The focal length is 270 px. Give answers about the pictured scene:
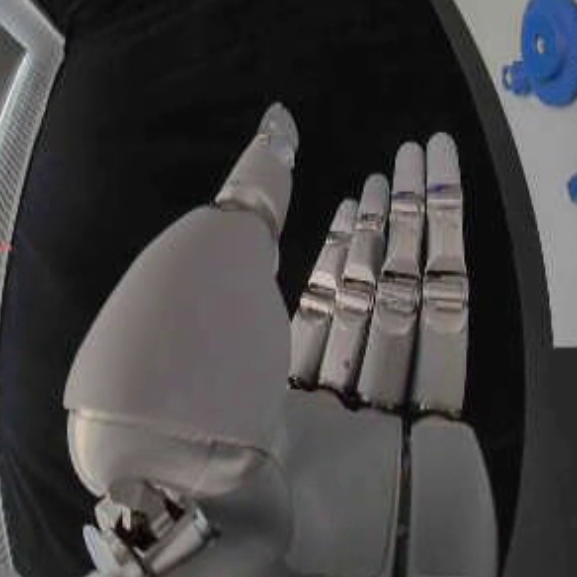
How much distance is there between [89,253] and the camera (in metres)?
0.74

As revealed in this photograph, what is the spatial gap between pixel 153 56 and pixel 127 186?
1.535 feet

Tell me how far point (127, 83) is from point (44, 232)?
1.997 feet

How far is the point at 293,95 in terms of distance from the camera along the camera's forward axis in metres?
0.64

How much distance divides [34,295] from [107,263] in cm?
46.3

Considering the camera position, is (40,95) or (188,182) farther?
(40,95)

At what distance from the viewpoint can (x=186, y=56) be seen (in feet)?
2.46

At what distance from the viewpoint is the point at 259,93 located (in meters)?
0.67

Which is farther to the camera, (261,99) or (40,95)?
(40,95)

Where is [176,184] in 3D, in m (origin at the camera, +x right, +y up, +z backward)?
(-0.317, 0.231, -0.695)

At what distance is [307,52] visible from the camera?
64.6cm

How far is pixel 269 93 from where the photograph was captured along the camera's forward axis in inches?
25.94

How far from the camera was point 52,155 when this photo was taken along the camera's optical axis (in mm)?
871

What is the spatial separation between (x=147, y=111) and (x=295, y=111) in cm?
54.0

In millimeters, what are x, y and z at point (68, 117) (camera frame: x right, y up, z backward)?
(-1038, 610, -880)

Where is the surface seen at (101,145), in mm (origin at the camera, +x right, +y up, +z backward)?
(-702, 412, -791)

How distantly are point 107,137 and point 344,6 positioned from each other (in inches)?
36.15

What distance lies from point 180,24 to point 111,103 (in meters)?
0.38

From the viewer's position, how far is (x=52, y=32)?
0.86m

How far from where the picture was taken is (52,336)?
73.1cm
